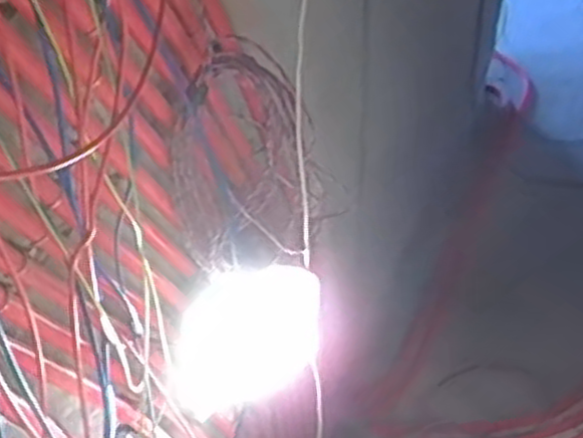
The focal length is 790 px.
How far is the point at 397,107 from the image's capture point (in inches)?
80.19

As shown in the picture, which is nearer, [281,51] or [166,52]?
[166,52]

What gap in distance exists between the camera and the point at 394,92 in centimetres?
199.8

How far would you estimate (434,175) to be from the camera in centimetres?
221.3

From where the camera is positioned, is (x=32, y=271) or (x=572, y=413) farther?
(x=572, y=413)

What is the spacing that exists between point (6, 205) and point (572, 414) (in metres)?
1.683

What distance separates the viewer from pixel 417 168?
2184 millimetres

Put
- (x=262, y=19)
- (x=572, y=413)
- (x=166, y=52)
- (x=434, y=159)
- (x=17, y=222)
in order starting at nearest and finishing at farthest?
(x=17, y=222)
(x=166, y=52)
(x=262, y=19)
(x=572, y=413)
(x=434, y=159)

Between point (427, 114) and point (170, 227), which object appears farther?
point (427, 114)

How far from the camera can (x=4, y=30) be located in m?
0.534

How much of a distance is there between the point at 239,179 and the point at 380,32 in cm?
94.1

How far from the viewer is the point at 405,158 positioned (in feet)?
7.063

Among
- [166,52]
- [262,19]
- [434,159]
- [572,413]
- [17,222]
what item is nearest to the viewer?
[17,222]

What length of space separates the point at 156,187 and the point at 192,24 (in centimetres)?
16.8

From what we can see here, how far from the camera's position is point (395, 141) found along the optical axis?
83.29 inches

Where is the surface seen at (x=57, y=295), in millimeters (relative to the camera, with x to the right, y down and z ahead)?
(-198, 65, 662)

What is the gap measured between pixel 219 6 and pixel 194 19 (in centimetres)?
6.6

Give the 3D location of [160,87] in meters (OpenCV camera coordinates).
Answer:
(-0.128, -0.128, 0.762)

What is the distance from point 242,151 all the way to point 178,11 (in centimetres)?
26.9

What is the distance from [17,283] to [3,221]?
0.054 metres

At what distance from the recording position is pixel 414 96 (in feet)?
6.616

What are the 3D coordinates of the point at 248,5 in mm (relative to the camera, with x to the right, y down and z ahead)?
(-46, -227, 833)

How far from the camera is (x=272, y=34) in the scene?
86.1 cm
